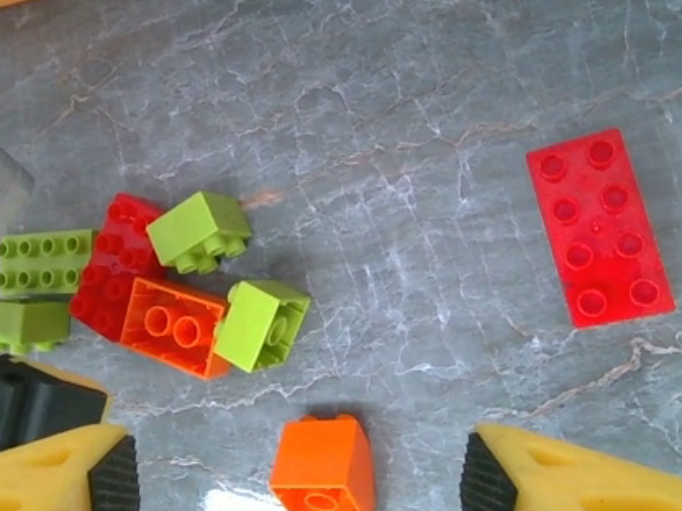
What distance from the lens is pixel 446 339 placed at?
0.257 metres

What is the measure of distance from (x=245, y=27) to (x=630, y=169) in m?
0.180

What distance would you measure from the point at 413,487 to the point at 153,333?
0.126m

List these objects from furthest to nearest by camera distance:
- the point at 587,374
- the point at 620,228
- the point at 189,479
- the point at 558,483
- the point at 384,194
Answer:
the point at 189,479
the point at 384,194
the point at 587,374
the point at 620,228
the point at 558,483

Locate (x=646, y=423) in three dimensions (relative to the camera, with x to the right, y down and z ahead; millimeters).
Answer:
(105, 58, 232)

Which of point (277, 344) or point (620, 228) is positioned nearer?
point (620, 228)

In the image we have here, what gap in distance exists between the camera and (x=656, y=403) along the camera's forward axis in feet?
0.759

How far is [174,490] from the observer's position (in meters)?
0.297

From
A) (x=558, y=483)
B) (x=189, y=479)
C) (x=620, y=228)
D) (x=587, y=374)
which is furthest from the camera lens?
(x=189, y=479)

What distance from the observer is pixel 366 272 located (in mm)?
269

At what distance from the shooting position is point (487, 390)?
0.824ft

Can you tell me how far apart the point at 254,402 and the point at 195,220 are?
3.33 inches

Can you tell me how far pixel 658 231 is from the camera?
233mm

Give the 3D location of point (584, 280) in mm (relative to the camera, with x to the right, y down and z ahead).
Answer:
(82, 8, 224)

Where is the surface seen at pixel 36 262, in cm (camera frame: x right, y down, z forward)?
(-15.7, 0.4, 32.0)

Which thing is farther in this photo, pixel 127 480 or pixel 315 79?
pixel 315 79

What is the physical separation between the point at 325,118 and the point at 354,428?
13.0cm

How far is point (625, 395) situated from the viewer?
0.235 metres

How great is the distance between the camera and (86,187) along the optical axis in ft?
1.063

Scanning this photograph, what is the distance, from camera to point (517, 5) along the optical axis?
253mm

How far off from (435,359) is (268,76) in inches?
5.74

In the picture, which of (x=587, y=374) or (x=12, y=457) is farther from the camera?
(x=587, y=374)

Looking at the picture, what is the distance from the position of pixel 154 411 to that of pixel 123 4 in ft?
0.685
